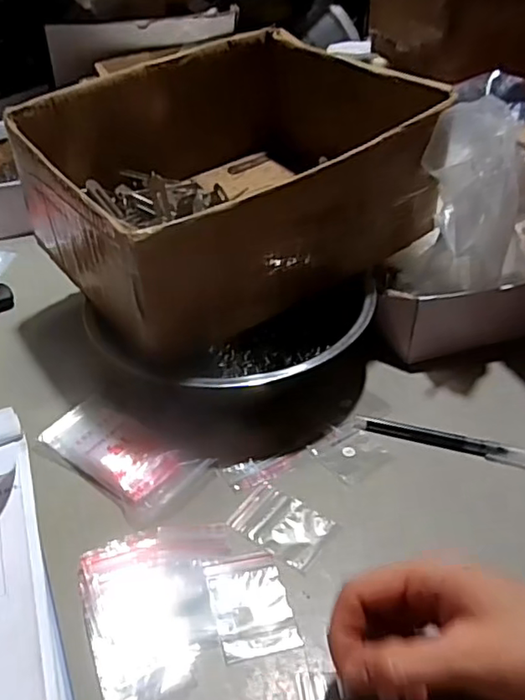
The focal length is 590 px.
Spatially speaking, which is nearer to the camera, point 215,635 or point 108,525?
point 215,635

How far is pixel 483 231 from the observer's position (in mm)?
493

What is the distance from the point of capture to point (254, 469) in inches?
17.93

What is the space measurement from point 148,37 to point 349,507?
0.768m

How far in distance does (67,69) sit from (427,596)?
0.885m

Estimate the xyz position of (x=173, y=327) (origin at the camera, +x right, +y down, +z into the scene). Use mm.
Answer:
(-69, -16, 451)

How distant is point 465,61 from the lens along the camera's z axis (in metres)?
0.691

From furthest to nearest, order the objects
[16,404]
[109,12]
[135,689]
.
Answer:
[109,12] > [16,404] > [135,689]

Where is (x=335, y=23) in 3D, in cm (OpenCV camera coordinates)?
(10.5, -49.2, 98.1)

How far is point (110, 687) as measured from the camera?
12.69 inches

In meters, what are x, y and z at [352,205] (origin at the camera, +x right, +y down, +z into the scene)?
(0.068, -0.111, 0.489)

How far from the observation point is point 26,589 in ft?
1.195

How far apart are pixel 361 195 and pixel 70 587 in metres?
0.368

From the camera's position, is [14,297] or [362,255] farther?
[14,297]

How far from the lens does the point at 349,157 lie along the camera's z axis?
44.7 cm

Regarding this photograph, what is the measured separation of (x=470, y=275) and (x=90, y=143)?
36.8 cm

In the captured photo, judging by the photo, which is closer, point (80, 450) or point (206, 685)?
point (206, 685)

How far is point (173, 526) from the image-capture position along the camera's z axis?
0.408 metres

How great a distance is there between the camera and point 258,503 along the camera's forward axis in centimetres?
43.2

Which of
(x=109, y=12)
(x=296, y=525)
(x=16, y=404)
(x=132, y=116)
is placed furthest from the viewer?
(x=109, y=12)

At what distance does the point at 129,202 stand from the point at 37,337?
0.170m

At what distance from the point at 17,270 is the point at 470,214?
1.643ft

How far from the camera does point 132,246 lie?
1.263ft
